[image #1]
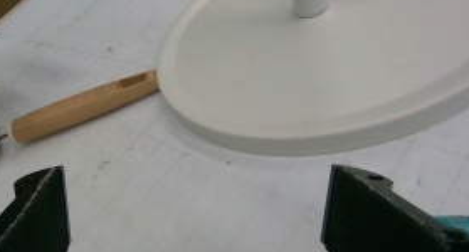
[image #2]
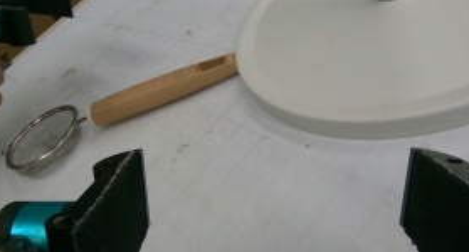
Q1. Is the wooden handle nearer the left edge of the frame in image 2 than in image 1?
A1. no

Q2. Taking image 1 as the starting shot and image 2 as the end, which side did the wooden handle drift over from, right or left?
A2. left

